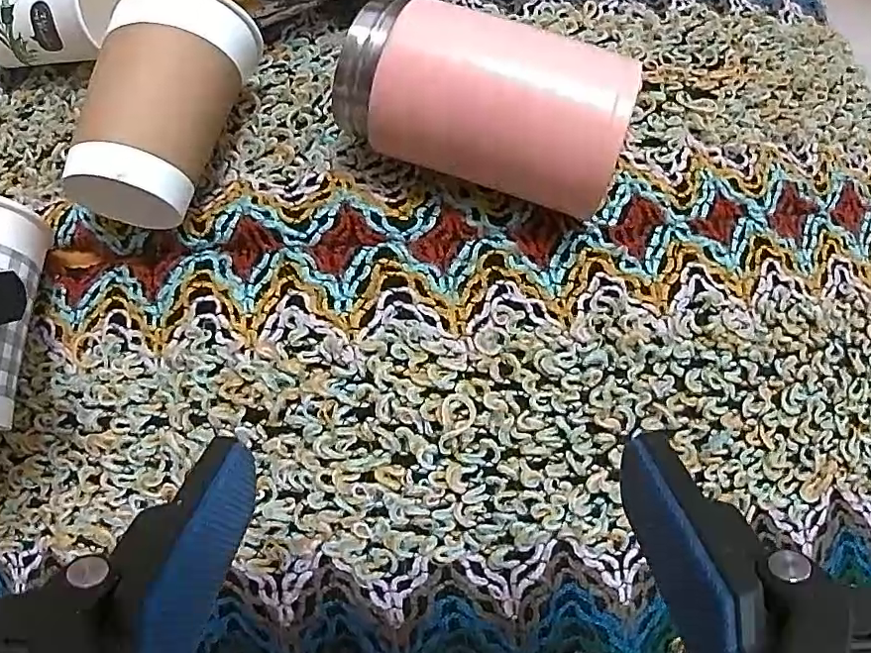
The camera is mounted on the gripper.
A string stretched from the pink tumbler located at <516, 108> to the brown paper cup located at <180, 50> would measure 5 inches.
